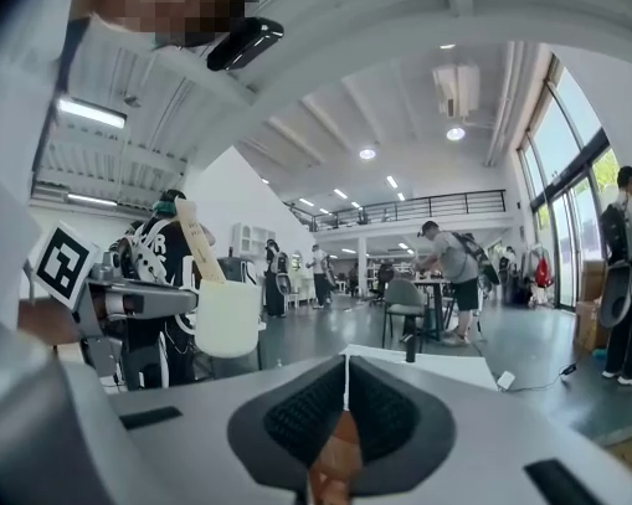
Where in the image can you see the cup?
(225, 318)
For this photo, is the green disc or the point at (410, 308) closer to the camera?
Not visible
